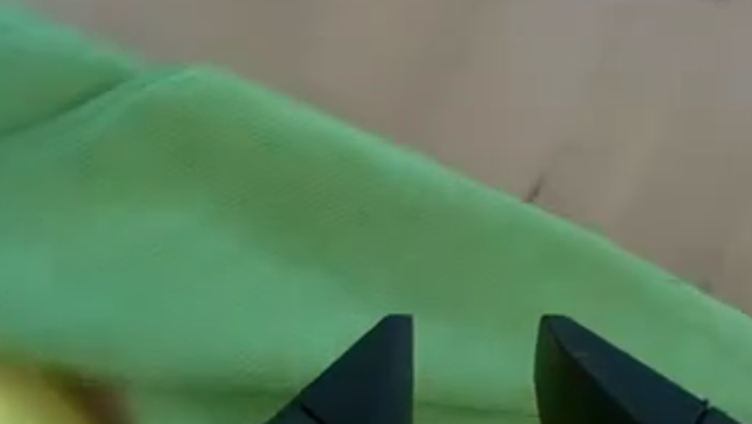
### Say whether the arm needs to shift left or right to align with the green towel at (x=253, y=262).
left

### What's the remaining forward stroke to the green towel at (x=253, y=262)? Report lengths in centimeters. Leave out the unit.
9.0

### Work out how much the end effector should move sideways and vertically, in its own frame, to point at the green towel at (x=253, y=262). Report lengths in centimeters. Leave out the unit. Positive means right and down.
(-5.6, 2.4)

